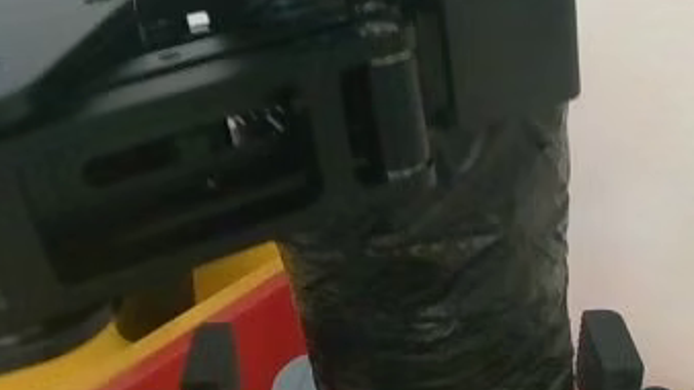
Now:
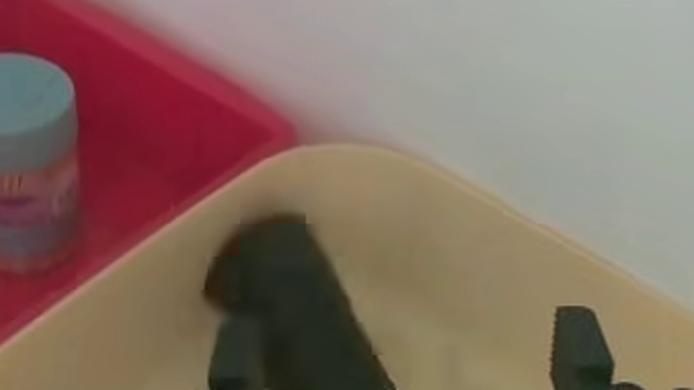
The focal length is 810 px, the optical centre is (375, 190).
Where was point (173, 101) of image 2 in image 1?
hidden
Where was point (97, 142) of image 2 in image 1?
out of view
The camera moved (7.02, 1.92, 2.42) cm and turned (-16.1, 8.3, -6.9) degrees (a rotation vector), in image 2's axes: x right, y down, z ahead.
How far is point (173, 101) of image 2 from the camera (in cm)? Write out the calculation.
Same point in image 1: hidden, so can't triangulate
Depth by eye ≈ 35.7 cm
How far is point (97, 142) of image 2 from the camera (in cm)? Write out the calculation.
Same point in image 1: out of view, so can't triangulate
Depth by eye ≈ 39.5 cm
